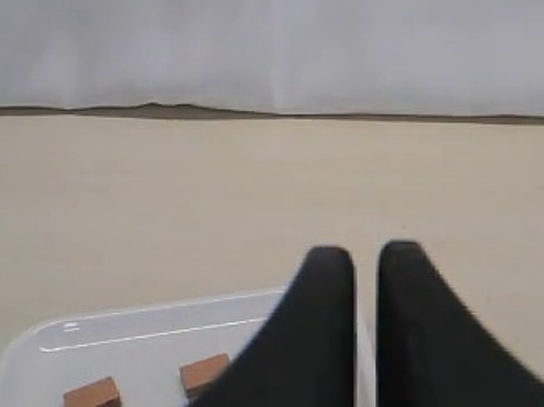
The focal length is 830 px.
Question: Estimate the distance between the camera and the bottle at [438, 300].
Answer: Not found.

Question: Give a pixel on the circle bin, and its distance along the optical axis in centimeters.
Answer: Not in view.

